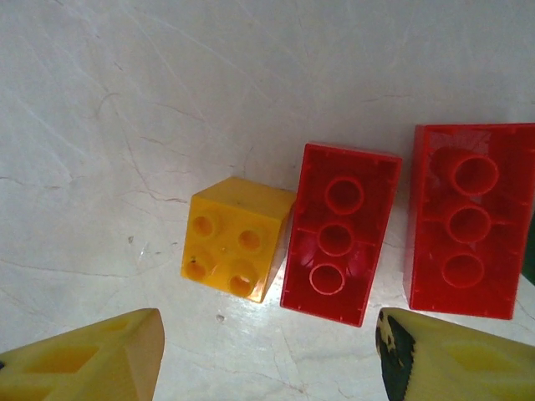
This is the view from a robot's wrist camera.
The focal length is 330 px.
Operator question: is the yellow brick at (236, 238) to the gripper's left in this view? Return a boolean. True
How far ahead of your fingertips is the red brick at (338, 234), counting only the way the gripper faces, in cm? 3.6 cm.
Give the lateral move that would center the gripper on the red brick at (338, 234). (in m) Right by 0.026 m.
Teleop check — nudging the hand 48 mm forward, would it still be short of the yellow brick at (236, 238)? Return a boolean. False
